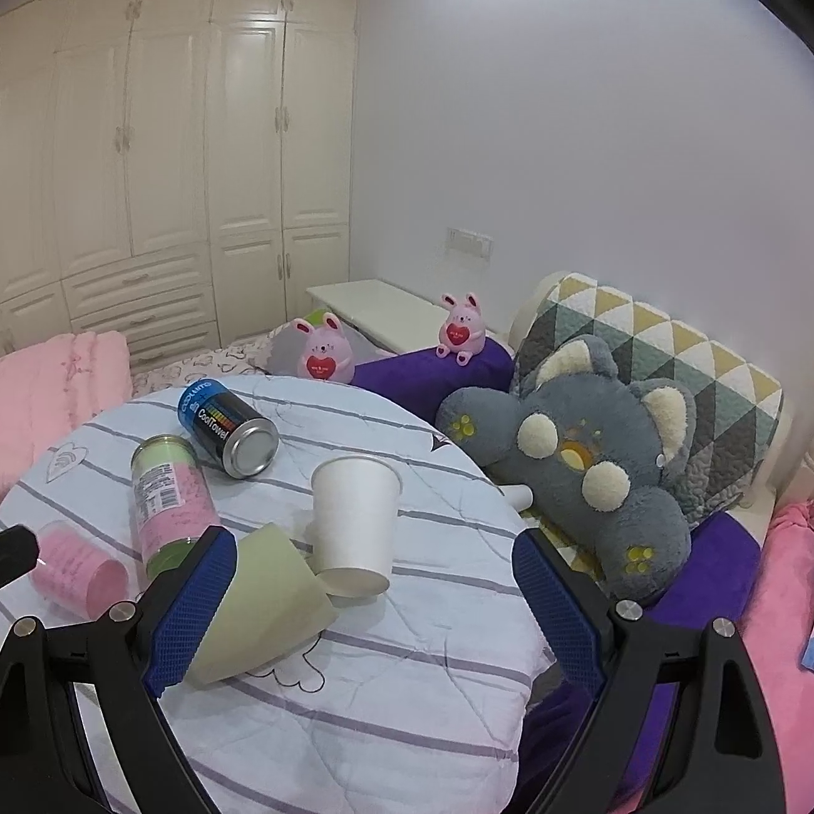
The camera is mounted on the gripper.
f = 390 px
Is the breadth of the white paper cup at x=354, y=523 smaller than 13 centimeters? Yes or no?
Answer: Yes.
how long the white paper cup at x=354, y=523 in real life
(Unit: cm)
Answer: 10 centimeters.
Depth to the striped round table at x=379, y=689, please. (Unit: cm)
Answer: 20 centimeters.
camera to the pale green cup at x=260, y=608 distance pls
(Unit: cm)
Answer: 19 centimeters.
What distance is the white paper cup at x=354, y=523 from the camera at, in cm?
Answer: 25 centimeters.
